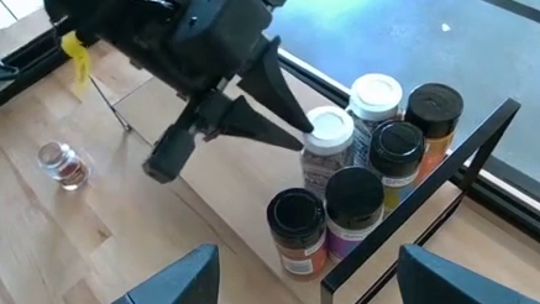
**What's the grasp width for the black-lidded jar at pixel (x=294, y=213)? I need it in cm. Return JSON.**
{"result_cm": 4.1}

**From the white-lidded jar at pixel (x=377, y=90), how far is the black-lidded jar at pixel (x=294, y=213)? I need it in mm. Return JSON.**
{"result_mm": 137}

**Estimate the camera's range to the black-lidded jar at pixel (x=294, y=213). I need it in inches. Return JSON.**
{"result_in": 12.1}

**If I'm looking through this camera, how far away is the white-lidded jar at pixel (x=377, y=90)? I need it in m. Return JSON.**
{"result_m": 0.351}

